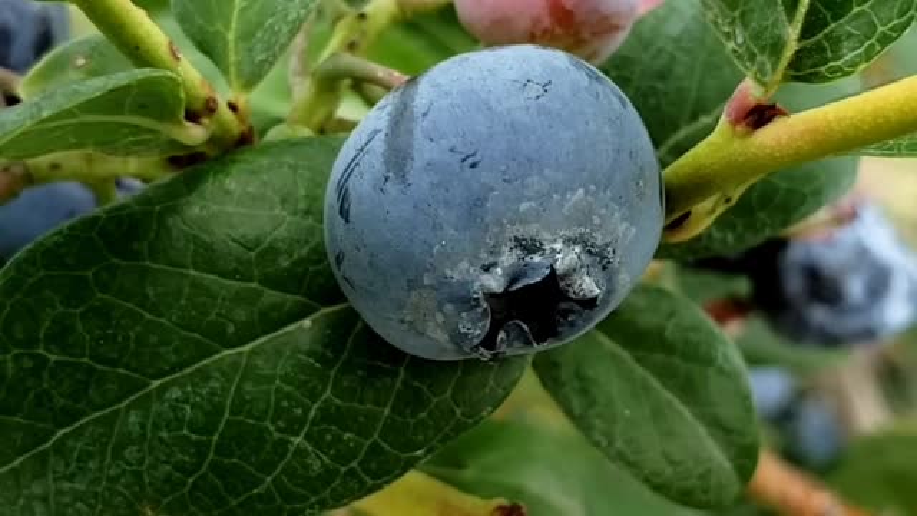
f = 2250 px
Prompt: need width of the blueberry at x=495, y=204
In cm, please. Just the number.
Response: 1.6

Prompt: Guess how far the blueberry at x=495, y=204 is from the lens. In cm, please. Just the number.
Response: 10.3

